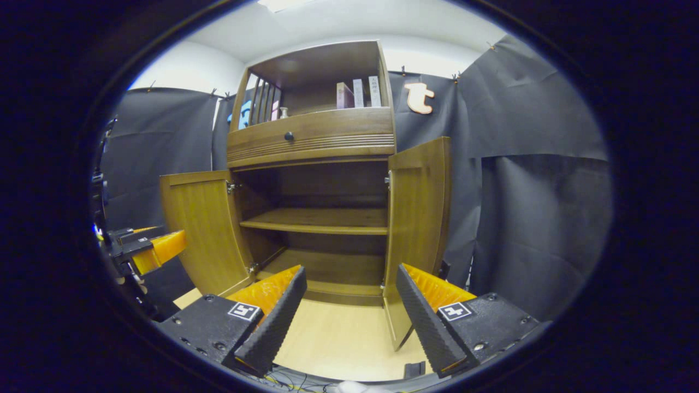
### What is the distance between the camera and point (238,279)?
I'd say 19.0 in.

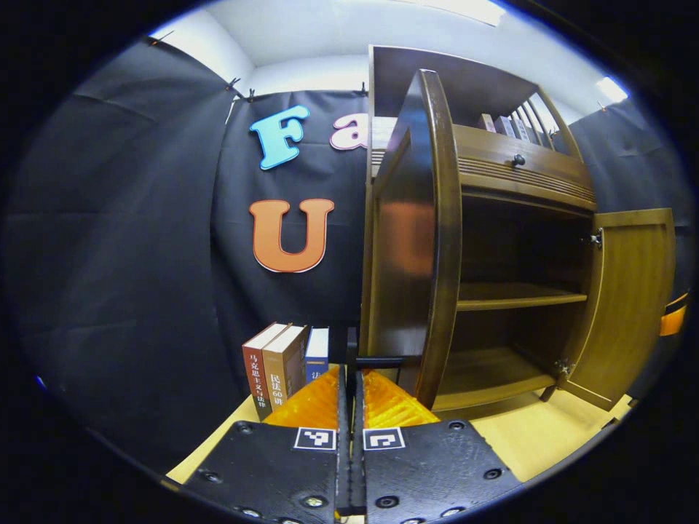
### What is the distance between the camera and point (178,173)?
I'd say 21.6 in.

